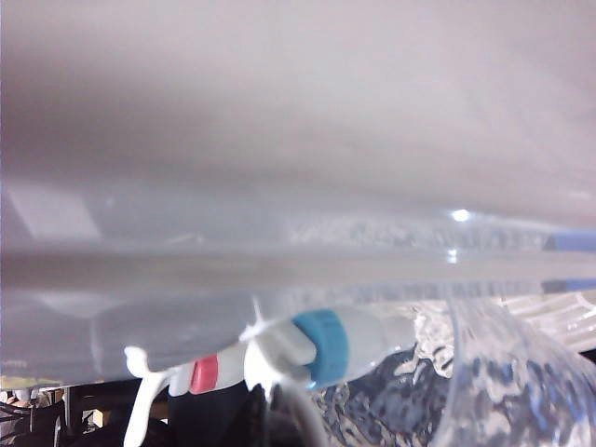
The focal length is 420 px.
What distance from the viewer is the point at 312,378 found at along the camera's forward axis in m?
0.124

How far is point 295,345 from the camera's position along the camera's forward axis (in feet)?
0.402

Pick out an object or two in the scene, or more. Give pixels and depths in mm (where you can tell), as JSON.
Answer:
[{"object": "red-banded tap", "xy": [205, 375], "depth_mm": 206}, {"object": "blue-banded cold water outlet", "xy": [326, 344]}]

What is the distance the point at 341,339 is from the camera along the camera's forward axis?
0.127m

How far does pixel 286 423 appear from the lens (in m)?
0.082

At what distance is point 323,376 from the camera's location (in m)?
0.124

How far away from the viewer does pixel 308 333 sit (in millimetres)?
127

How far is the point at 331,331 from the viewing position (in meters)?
0.126
